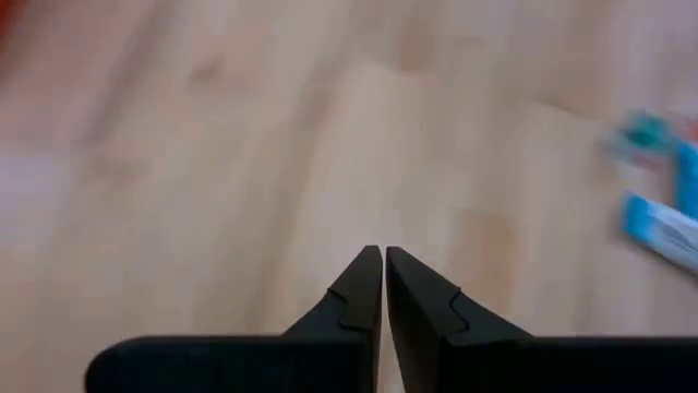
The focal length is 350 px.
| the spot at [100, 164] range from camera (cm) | 18.8 |
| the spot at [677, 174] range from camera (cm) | 25.0 |
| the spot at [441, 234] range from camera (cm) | 21.1 |
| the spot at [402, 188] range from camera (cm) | 21.4 |
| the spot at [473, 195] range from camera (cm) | 22.0 |
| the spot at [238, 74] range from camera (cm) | 21.3 |
